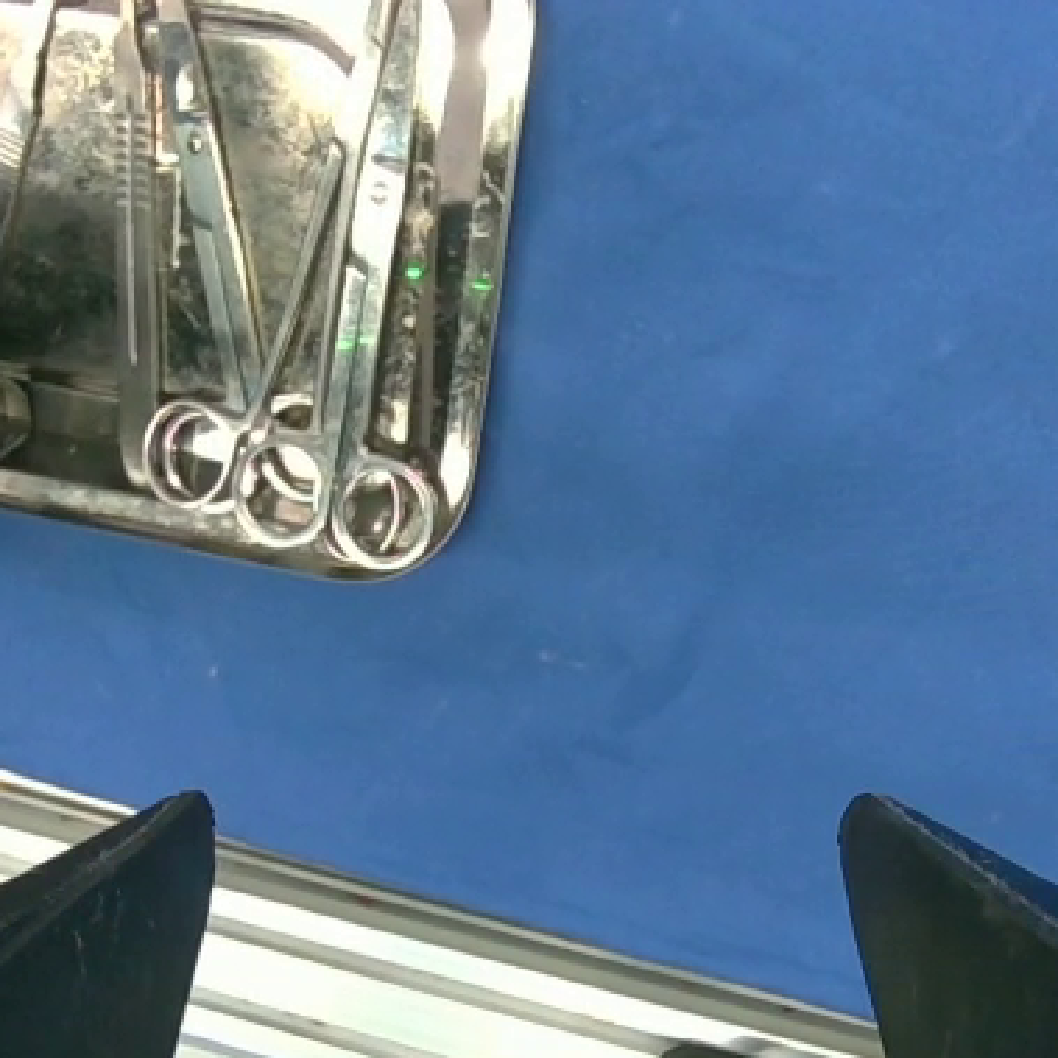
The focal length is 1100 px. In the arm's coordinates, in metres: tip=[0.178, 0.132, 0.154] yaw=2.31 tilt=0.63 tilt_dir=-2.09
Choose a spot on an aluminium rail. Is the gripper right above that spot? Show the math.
Aluminium rail: pixel (319, 978)
Going straight down, the gripper lands at: (653, 604)
Error right in the picture ≈ -0.103 m
Error up in the picture ≈ -0.128 m
Picture right, in the arm's axes = (cos(yaw), sin(yaw)) = (cos(2.31), sin(2.31)) = (-0.674, 0.739)
Picture up, in the arm's axes = (-sin(yaw), cos(yaw)) = (-0.739, -0.674)
Move = error right × picture right + error up × picture up = -0.103 × (-0.674, 0.739) + (-0.128) × (-0.739, -0.674) = (0.164, 0.010) m
New position = tip + move = (0.178, 0.132) + (0.164, 0.010) = (0.342, 0.142) m
Length of the move = √(0.164² + 0.010²) = 0.164 m
Lined up (within 0.02 m)? 0.164 ≥ 0.02, so no
